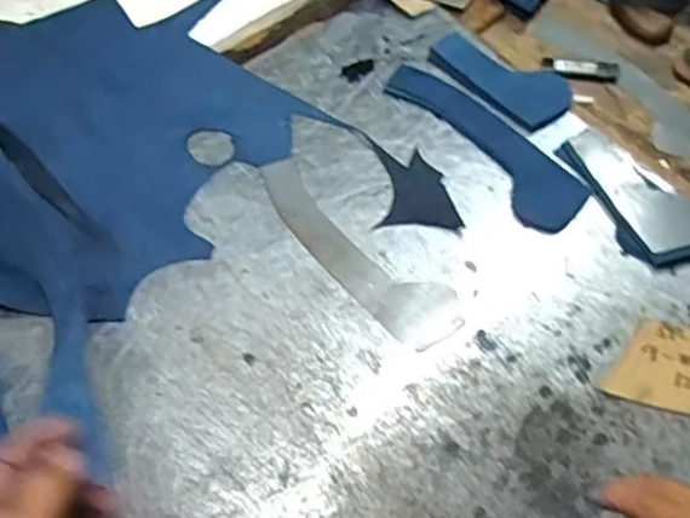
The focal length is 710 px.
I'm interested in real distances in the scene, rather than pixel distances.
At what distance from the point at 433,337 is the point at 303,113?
26.7cm

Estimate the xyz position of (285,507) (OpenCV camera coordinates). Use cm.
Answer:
(-4.3, 17.9, 50.7)

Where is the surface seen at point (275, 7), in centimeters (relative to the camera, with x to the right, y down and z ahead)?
(-7.5, -27.2, 76.4)

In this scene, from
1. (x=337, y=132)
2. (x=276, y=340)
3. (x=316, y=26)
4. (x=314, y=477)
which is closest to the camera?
(x=314, y=477)

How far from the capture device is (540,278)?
1.966 feet

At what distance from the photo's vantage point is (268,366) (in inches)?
22.11

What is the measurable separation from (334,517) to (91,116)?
43.1 centimetres

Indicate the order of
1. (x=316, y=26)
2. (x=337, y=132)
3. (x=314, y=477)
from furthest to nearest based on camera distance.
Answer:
(x=316, y=26) > (x=337, y=132) > (x=314, y=477)

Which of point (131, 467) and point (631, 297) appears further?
point (631, 297)

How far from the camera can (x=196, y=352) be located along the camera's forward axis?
0.569 meters

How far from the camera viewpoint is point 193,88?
2.306ft

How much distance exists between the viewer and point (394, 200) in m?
0.644

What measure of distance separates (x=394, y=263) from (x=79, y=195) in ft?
0.942

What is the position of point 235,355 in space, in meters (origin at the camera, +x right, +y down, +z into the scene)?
(-0.088, 0.077, 0.567)

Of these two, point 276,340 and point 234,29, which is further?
point 234,29

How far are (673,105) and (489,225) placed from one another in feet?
0.867

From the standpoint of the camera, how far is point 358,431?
535 millimetres

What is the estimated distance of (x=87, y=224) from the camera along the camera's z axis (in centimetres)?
62.1

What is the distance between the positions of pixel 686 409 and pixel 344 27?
502mm

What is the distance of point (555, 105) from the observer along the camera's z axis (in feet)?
2.223

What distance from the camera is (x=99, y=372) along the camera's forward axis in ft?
1.851

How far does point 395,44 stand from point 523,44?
0.145 meters

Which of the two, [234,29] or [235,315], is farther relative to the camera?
[234,29]
